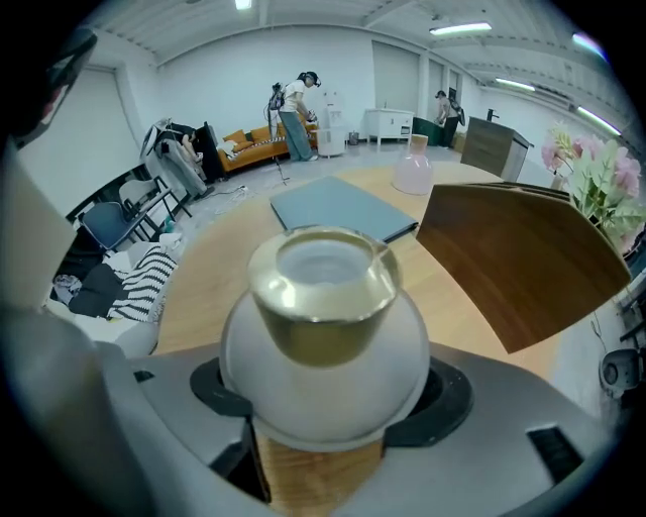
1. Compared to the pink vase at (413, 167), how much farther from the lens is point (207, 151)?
1.679 m
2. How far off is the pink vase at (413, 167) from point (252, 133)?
3.357 m
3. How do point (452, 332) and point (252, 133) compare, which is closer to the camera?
Point (452, 332)
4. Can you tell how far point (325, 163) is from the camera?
2.028 m
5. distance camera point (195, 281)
0.178 m
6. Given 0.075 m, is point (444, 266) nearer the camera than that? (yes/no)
No
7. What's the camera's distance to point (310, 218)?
0.212 m
